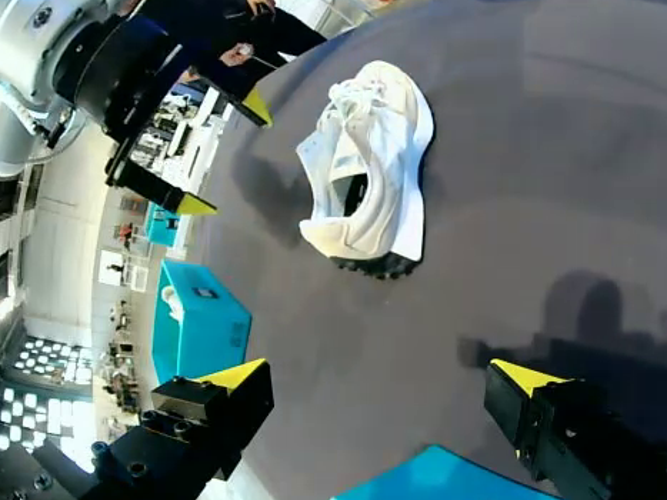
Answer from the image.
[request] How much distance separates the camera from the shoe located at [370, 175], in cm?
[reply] 27.8
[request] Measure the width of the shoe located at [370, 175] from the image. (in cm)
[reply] 13.4
